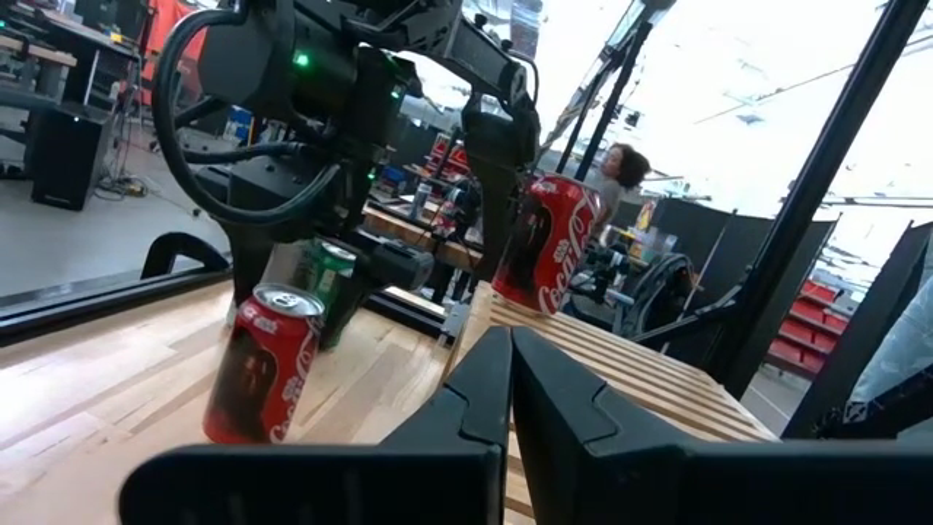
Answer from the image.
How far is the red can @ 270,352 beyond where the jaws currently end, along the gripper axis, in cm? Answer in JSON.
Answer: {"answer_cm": 21.3}
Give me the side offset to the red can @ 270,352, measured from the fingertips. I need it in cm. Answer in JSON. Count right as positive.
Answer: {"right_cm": -16.0}
